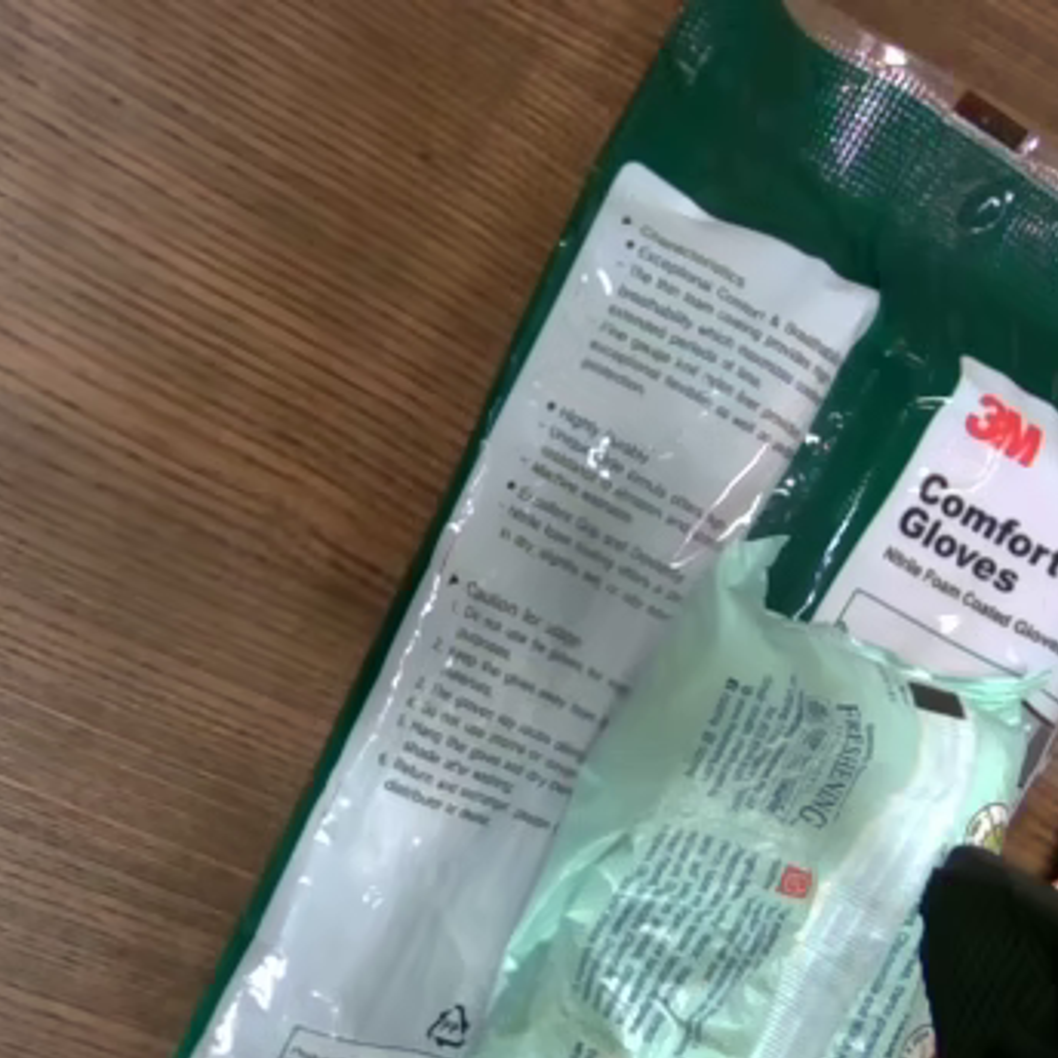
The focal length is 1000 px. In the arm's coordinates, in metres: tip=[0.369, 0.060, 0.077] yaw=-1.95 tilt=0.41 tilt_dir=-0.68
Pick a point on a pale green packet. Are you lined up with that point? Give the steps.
Pale green packet: pixel (791, 770)
Spot straight below the gripper: (350, 709)
Offset right in the picture ≈ 0.064 m
Offset up in the picture ≈ -0.002 m
Picture right, in the arm's axes = (cos(yaw), sin(yaw)) = (cos(-1.95), sin(-1.95)) = (-0.370, -0.929)
Picture up, in the arm's axes = (-sin(yaw), cos(yaw)) = (0.929, -0.370)
Move = offset right · picture right + offset up · picture up = 0.064 · (-0.370, -0.929) + (-0.002) · (0.929, -0.370) = (-0.026, -0.059) m
New position = tip + move = (0.369, 0.060) + (-0.026, -0.059) = (0.343, 0.001) m
Length of the move = √((-0.026)² + (-0.059)²) = 0.064 m
Lined up (within 0.02 m)? 0.064 ≥ 0.02, so no
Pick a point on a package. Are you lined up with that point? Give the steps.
Package: pixel (819, 247)
Spot straight below the gripper: (350, 709)
Offset right in the picture ≈ 0.085 m
Offset up in the picture ≈ 0.084 m
Picture right, in the arm's axes = (cos(yaw), sin(yaw)) = (cos(-1.95), sin(-1.95)) = (-0.370, -0.929)
Picture up, in the arm's axes = (-sin(yaw), cos(yaw)) = (0.929, -0.370)
Move = offset right · picture right + offset up · picture up = 0.085 · (-0.370, -0.929) + 0.084 · (0.929, -0.370) = (0.047, -0.110) m
New position = tip + move = (0.369, 0.060) + (0.047, -0.110) = (0.416, -0.050) m
Length of the move = √(0.047² + (-0.110)²) = 0.120 m
Lined up (within 0.02 m)? 0.120 ≥ 0.02, so no
